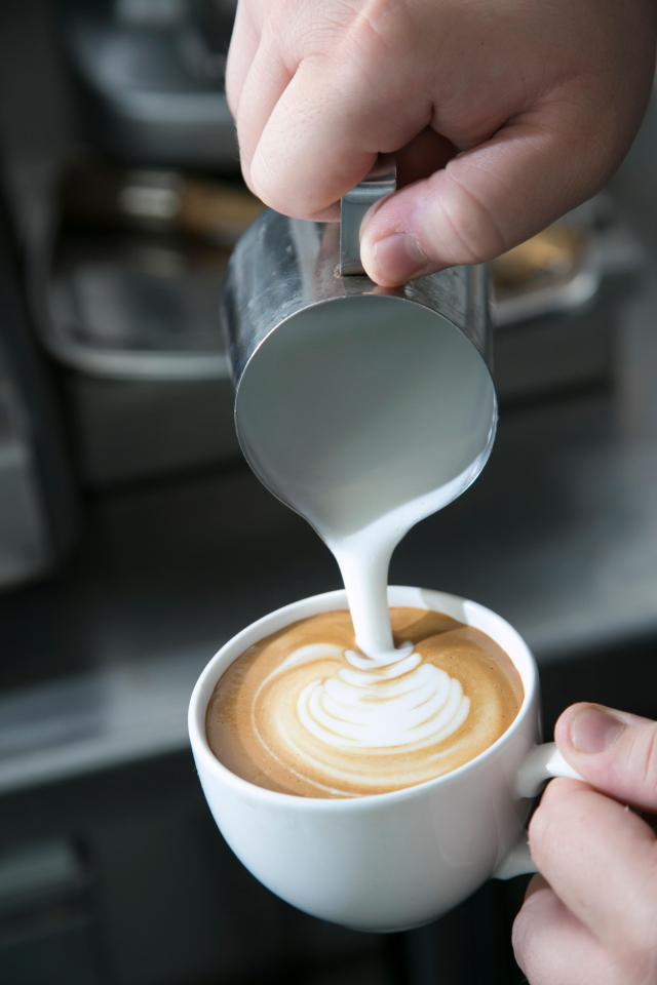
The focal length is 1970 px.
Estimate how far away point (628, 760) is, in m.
0.541
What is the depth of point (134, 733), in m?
0.770
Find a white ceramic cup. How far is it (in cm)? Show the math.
Pixel: (395, 826)
Opposite edges: (217, 823), (574, 774)
Size in the image = √((574 − 217)² + (823 − 774)²) = 360 px
True size ≈ 10.0 cm
Depth = focal length × true size / size in the image = 1970 × 10.0 / 360 = 54.7 cm
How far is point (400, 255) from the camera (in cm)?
51.6
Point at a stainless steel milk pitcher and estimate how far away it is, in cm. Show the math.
Pixel: (354, 368)
Opposite edges: (271, 211), (428, 510)
Size in the image = √((428 − 271)² + (510 − 211)²) = 338 px
True size ≈ 9.8 cm
Depth = focal length × true size / size in the image = 1970 × 9.8 / 338 = 57.1 cm
